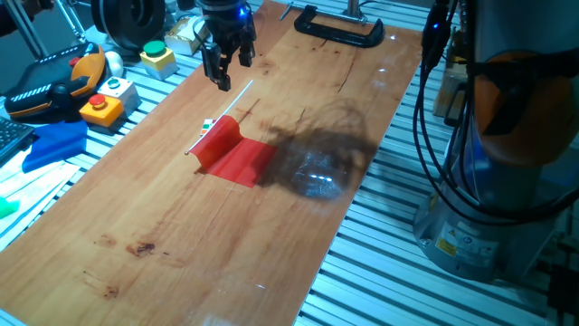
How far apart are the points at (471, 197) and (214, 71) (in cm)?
48.7
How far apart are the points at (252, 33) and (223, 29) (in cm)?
11.3
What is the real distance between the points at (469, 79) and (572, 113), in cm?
11.9
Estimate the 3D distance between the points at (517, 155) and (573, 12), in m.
0.164
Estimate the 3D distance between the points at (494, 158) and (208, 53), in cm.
48.7
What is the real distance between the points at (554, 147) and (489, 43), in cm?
14.2
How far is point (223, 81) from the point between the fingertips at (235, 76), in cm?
5.4
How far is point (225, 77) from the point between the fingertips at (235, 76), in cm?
5.7
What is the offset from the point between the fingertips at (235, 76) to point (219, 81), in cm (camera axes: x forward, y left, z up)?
-5.1, 2.4, -1.9
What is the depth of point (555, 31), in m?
0.444
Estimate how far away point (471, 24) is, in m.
0.505
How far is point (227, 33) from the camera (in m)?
0.727
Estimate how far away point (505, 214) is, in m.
0.652
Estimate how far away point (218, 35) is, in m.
0.732
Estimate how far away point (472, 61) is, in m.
0.512
